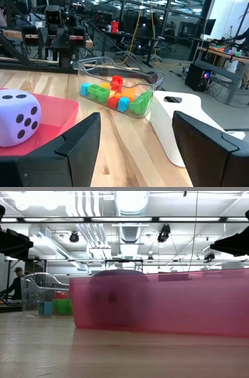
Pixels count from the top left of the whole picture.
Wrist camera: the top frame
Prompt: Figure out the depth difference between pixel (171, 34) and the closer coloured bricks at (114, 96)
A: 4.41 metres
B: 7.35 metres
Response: A

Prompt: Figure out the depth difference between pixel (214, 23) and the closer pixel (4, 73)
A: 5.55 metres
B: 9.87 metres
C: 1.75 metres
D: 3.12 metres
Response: D

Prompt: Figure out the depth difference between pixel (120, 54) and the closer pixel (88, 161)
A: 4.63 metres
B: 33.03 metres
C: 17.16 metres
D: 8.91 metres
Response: A

